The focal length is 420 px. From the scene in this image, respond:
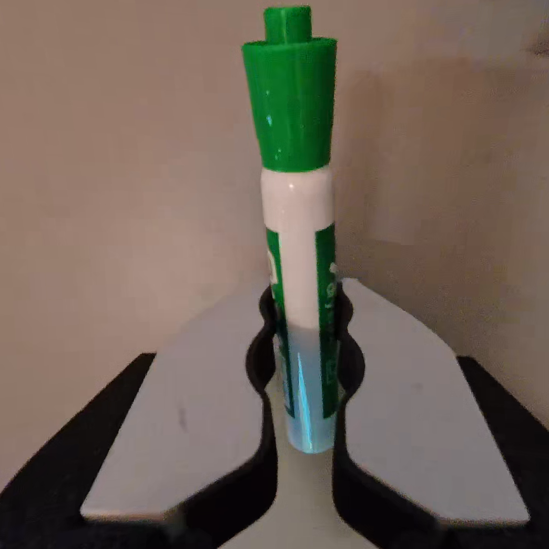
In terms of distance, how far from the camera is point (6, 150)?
0.18 m

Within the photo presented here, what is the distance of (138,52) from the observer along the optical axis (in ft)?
0.57

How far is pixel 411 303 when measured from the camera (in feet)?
0.59

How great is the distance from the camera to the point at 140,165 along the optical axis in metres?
0.18

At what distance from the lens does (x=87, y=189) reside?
7.22 inches

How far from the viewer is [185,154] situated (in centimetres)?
17.9

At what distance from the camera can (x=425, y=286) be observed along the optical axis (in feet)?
0.58

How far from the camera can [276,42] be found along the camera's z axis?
0.277 ft

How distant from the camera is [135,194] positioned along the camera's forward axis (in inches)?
7.18
